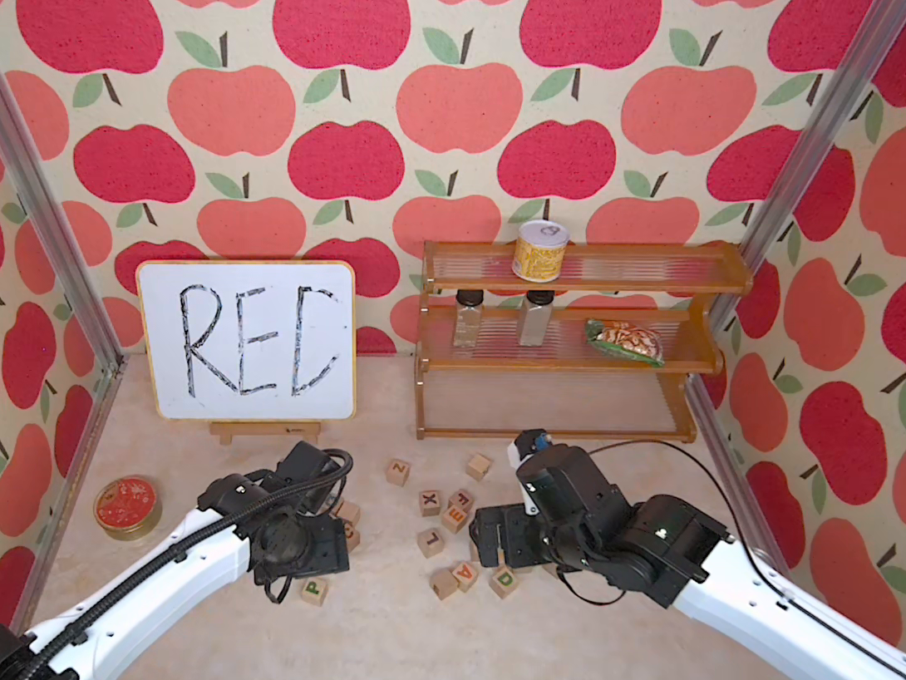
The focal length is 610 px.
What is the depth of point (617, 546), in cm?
51.4
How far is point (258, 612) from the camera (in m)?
0.907
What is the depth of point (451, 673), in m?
0.845
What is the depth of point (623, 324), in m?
1.010
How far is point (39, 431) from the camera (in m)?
1.020
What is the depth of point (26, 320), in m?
0.953
